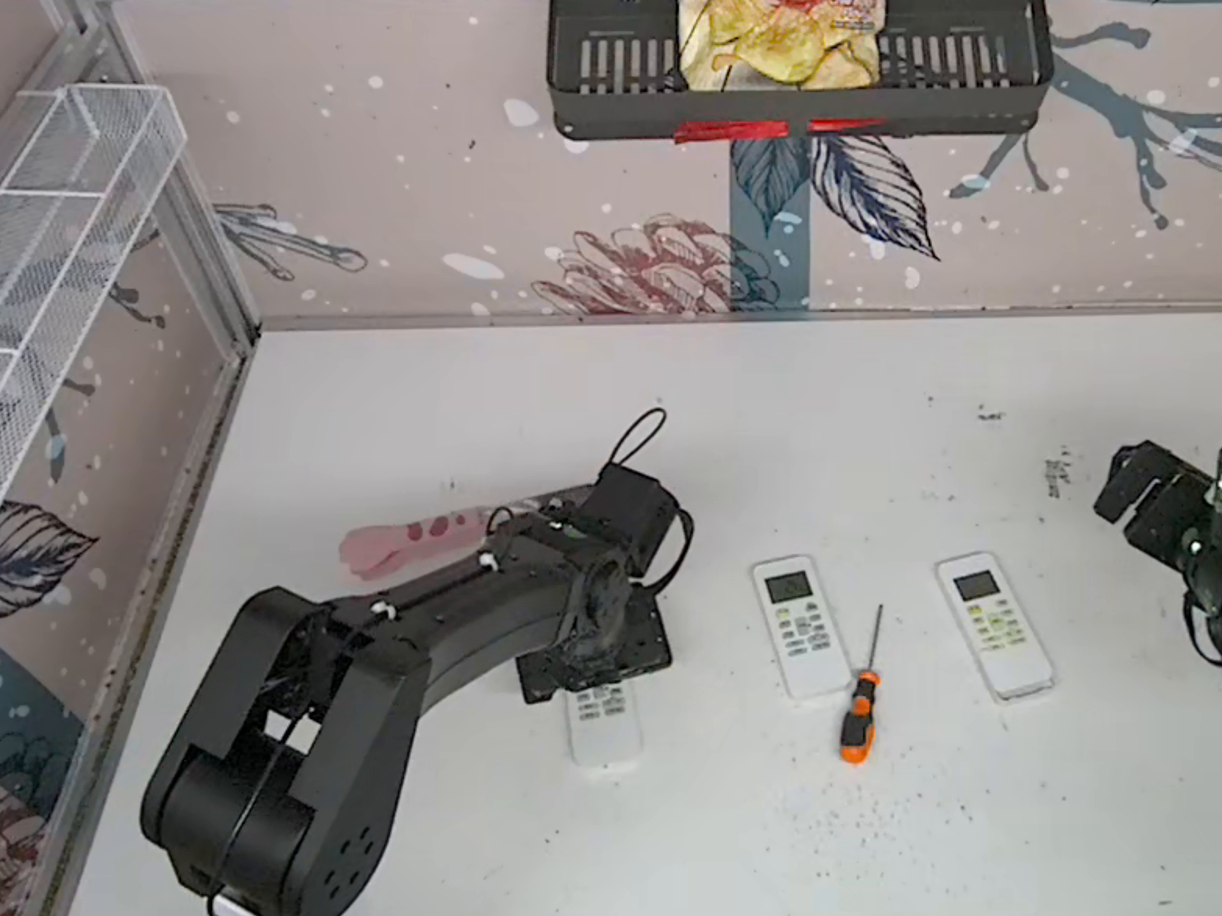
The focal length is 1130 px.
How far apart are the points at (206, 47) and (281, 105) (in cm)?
8.1
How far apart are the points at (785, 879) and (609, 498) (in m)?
0.329
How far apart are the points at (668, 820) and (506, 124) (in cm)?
65.9
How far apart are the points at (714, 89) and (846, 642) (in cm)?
47.3
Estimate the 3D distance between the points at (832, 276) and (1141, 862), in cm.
65.8
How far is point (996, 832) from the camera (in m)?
0.878
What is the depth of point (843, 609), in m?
1.005
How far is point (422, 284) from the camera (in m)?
1.248
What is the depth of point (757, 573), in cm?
101.0
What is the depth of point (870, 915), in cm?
84.2
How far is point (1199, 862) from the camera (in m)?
0.862
